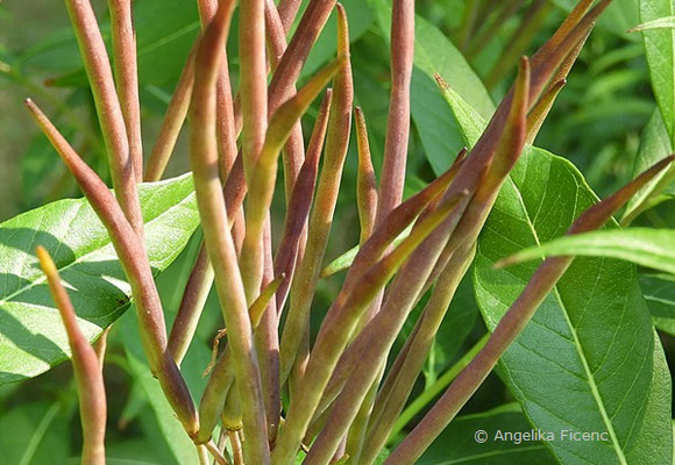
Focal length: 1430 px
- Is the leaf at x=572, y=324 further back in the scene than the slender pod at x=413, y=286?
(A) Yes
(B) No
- A
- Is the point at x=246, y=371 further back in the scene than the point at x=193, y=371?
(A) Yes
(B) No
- B
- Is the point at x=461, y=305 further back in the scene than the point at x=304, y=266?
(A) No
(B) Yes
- B
